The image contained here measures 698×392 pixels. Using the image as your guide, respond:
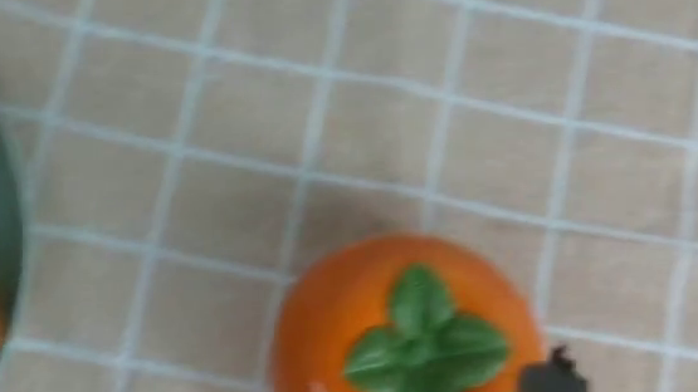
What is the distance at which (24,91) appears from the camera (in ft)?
1.367

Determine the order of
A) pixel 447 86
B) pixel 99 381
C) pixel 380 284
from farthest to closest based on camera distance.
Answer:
pixel 447 86 > pixel 99 381 > pixel 380 284

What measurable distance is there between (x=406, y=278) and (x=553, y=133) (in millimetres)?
111

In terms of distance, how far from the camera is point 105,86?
422 mm

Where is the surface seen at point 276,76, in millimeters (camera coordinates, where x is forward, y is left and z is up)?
(431, 28, 46)

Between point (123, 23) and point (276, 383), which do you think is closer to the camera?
point (276, 383)

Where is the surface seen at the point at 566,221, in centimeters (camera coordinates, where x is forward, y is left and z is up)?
(43.0, -8.0, -0.9)

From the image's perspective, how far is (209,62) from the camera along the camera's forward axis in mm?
429

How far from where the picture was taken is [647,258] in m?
0.430

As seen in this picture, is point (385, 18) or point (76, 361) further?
point (385, 18)

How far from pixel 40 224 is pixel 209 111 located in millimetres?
75

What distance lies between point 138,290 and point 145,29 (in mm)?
101

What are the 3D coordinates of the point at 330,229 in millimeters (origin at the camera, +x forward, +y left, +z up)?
(419, 7, -12)

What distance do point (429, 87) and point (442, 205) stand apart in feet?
0.152

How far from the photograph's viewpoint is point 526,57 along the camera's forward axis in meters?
0.444

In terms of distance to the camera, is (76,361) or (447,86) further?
(447,86)

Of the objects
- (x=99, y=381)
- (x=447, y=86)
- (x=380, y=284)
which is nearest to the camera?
(x=380, y=284)

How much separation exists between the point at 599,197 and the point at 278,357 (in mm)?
144

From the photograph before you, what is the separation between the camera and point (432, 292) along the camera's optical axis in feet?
1.176

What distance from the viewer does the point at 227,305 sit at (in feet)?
1.337

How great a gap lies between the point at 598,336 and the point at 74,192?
0.197m

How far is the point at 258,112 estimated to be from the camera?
16.79 inches

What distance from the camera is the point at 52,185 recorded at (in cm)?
41.0
